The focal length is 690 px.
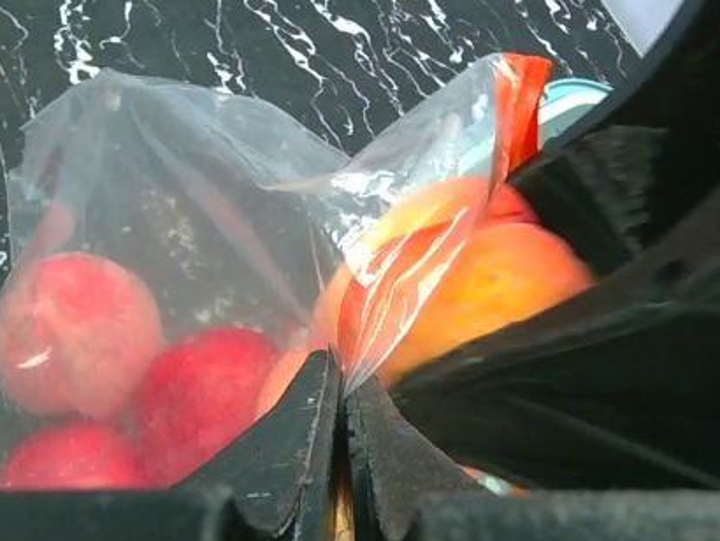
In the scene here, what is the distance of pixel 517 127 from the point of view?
183 mm

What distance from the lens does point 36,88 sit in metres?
0.447

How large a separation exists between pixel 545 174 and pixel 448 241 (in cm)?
5.6

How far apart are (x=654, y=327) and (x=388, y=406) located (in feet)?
0.161

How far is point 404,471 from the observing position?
86 millimetres

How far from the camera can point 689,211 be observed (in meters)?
0.194

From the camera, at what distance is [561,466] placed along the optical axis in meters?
0.149

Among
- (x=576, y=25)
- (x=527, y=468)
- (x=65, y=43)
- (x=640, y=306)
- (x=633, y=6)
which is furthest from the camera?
(x=633, y=6)

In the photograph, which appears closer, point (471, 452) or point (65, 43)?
point (471, 452)

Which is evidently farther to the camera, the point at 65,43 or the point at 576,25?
the point at 576,25

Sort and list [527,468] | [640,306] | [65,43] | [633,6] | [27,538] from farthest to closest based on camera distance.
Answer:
[633,6]
[65,43]
[527,468]
[640,306]
[27,538]

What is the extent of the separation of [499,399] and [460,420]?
1.1cm

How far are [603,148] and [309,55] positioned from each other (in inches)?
15.68

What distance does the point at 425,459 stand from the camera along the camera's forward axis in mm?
90

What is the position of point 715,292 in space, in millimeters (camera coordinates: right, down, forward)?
(57, 4, 110)

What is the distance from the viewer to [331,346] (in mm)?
141

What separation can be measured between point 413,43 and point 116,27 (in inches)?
9.71

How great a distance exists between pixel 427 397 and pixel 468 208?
0.146 ft

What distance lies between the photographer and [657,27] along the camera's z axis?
748 mm

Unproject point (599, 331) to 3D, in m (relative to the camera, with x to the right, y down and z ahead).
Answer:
(0.043, 0.011, 0.124)

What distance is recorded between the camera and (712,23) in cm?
16.8

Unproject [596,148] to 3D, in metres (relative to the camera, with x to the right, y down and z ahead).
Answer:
(0.065, -0.033, 0.190)

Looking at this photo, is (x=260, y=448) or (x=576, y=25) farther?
(x=576, y=25)
